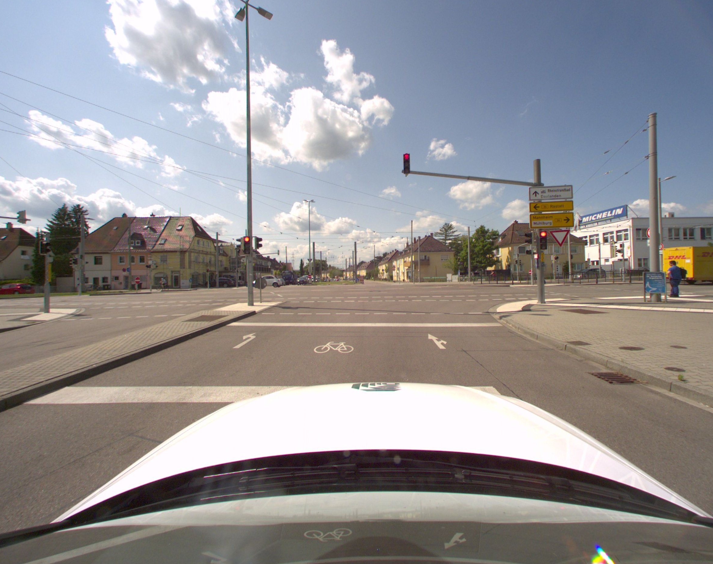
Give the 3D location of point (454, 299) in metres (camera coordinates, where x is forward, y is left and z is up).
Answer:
(15.44, -5.28, -0.91)

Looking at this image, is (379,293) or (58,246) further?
(58,246)

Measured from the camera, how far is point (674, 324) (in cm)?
684

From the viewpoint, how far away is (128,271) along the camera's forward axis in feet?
149

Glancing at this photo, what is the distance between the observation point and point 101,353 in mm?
5470

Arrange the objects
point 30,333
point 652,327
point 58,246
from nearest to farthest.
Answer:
point 652,327
point 30,333
point 58,246

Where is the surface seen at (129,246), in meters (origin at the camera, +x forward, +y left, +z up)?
(45.76, 33.83, 5.28)

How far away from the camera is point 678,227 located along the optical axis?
4782 centimetres

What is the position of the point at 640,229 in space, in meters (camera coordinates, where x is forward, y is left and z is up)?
(47.67, -48.97, 8.96)

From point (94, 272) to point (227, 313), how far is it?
181 feet

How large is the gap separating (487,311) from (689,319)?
207 inches

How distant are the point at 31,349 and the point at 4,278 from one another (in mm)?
66560

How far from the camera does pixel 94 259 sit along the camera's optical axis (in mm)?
50433

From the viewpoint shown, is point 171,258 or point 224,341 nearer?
point 224,341

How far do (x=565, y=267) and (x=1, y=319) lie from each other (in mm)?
59782

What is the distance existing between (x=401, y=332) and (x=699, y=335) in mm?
6171

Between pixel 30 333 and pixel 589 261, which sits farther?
pixel 589 261

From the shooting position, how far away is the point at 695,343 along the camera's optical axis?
16.7 feet

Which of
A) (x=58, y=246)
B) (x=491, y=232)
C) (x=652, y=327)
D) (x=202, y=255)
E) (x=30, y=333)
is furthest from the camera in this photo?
(x=58, y=246)

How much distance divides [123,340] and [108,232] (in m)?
60.7

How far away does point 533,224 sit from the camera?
1227 centimetres

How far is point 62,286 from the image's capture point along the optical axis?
50.6m

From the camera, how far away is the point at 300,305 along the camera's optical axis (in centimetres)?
1384
